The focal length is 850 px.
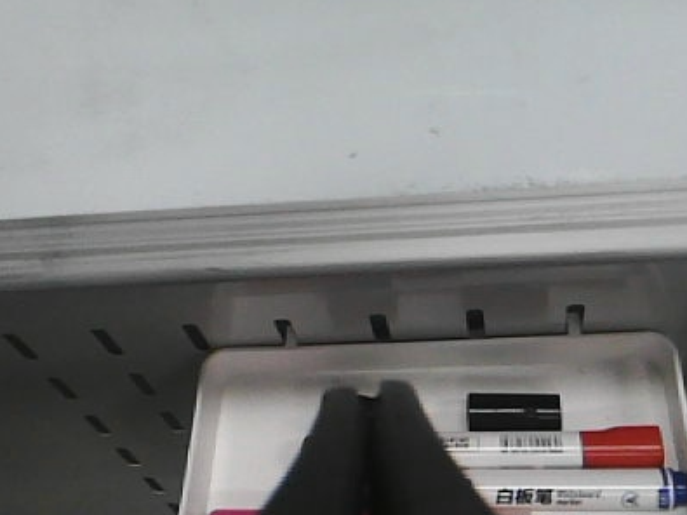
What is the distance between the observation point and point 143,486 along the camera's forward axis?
0.521 metres

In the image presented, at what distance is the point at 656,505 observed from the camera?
32.3 centimetres

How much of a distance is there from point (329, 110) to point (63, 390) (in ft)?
0.834

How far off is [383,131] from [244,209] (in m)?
0.042

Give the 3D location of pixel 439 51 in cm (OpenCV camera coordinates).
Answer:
(2.4, -5.2, 21.3)

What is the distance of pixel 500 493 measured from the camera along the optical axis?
1.100ft

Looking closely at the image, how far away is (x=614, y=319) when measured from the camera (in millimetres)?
340

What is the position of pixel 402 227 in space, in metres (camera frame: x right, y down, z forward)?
(0.015, -0.008, 0.219)

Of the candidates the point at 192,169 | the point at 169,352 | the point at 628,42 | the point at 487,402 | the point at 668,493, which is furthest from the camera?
the point at 169,352

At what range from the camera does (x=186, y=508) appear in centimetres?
34.6

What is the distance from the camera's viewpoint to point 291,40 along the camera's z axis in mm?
219

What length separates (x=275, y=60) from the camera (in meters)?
0.220

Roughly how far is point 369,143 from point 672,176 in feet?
0.250

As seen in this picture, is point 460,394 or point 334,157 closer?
point 334,157

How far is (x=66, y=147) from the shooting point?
0.762ft

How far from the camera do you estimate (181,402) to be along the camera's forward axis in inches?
16.71

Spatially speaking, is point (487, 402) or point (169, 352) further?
point (169, 352)

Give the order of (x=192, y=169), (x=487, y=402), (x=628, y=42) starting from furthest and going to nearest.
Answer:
(x=487, y=402) > (x=192, y=169) > (x=628, y=42)

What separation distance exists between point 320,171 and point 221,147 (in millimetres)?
27

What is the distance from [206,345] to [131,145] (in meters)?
0.159

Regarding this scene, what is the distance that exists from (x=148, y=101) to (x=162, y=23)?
21 mm

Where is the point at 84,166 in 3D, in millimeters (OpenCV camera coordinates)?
(-70, -25, 232)

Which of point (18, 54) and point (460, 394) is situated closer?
point (18, 54)
